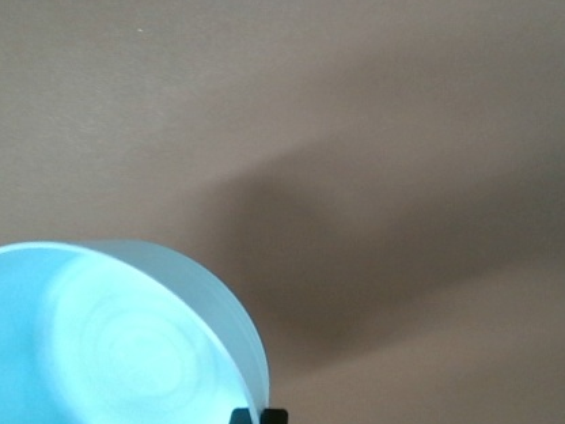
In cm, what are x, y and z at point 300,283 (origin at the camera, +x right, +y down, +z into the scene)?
(1.0, 4.0, 29.4)

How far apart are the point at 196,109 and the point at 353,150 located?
8.4cm

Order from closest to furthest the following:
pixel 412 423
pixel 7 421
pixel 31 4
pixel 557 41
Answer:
pixel 7 421
pixel 557 41
pixel 31 4
pixel 412 423

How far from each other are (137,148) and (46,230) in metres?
0.074

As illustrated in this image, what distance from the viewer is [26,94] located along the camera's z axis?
285 millimetres

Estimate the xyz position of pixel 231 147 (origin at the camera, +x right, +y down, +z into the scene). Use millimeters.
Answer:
(-27, -33, 280)

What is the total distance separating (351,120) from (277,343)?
0.438 ft

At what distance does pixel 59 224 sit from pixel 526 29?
0.265 meters

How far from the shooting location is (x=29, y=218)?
0.302 meters

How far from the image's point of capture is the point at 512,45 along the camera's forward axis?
254mm

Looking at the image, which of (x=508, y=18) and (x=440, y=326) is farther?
(x=440, y=326)

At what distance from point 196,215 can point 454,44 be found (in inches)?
6.22

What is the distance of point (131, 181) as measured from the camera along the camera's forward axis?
0.952 feet

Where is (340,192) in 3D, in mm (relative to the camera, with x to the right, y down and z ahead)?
(31, -10, 279)

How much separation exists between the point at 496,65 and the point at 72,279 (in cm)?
21.4

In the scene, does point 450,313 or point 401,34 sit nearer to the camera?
point 401,34

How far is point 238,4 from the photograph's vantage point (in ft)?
0.865

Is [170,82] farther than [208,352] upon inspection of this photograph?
Yes

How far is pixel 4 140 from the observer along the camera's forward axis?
0.958 ft

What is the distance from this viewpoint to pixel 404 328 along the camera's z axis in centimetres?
29.3

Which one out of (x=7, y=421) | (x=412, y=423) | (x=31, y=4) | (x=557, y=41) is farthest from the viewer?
(x=412, y=423)

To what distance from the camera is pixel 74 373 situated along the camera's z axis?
0.659 feet

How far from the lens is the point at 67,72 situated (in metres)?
0.280
